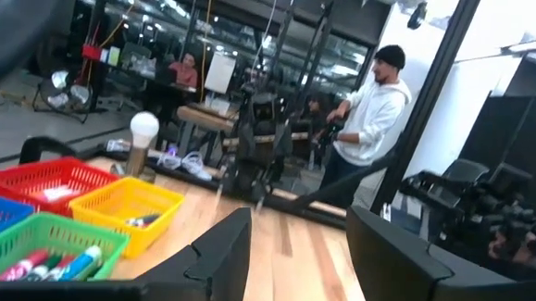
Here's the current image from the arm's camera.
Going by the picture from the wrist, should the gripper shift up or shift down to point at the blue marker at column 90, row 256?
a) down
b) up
a
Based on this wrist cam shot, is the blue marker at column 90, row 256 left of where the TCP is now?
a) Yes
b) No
a
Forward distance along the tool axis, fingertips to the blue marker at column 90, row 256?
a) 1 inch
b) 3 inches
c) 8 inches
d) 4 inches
c
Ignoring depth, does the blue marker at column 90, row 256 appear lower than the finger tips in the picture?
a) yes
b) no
a
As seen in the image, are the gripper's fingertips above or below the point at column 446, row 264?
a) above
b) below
a
